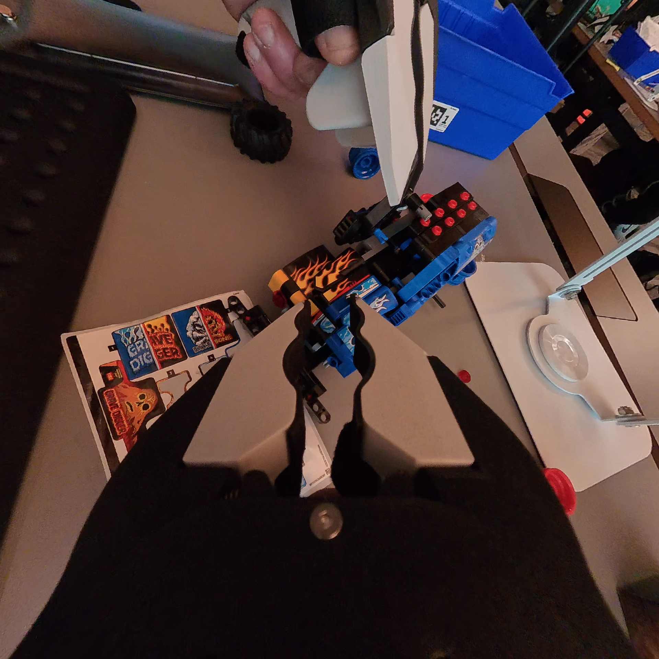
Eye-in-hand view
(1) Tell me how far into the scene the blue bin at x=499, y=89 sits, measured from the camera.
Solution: 31.9 cm
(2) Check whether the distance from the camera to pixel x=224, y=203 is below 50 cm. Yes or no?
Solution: Yes
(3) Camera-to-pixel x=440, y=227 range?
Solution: 16.6 cm
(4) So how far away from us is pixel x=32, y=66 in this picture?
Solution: 19.6 cm
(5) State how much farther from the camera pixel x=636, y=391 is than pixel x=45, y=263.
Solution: 16.2 cm
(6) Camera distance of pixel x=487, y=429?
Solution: 7.0 cm
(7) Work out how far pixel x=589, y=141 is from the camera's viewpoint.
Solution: 201.3 cm
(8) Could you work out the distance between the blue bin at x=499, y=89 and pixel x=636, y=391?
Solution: 38.0 cm
